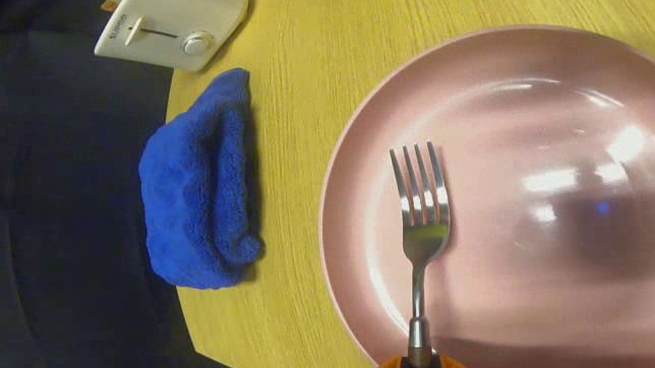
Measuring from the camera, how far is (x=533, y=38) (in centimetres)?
10.6

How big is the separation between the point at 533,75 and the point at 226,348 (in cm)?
37.1

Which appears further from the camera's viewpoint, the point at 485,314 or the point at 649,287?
the point at 485,314

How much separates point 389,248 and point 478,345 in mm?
73

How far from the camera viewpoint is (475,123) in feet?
0.468

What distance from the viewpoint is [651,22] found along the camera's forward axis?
0.287ft

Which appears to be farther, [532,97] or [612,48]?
[532,97]

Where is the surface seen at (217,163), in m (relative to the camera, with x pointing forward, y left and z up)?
(0.239, 0.083, 0.019)

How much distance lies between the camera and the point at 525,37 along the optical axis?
108mm

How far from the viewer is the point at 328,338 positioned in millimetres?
203

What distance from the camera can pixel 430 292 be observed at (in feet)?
0.491

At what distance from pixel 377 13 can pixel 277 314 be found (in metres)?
0.262

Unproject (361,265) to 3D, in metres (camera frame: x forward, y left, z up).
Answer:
(0.170, -0.017, -0.049)

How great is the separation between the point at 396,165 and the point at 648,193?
11.9cm

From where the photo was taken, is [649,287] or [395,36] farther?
[395,36]

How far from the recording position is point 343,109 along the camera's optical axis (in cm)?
21.0

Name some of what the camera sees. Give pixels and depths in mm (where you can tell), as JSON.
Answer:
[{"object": "silver metal fork", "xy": [420, 228], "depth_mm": 151}, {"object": "small cream toaster", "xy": [176, 9]}, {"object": "crumpled blue knitted cloth", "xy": [201, 188], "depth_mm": 228}]

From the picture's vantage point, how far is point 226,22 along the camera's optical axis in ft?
1.031
